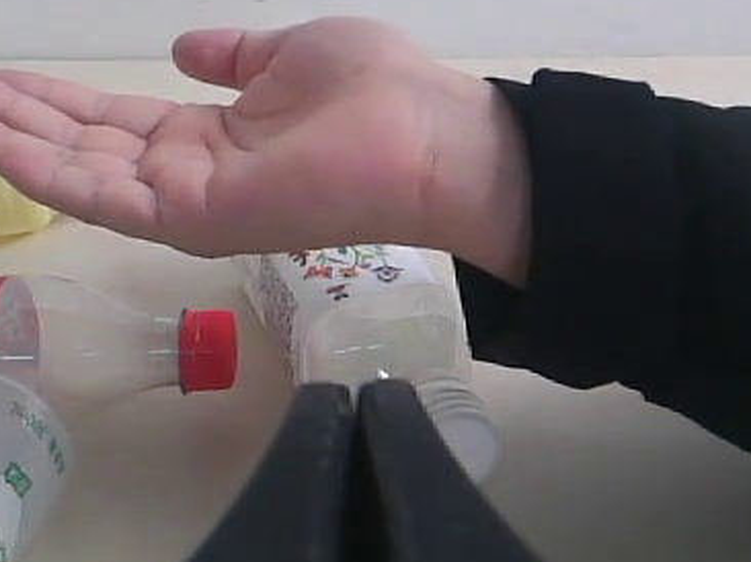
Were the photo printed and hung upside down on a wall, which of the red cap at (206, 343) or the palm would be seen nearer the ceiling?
the red cap
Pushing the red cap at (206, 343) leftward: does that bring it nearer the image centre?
no
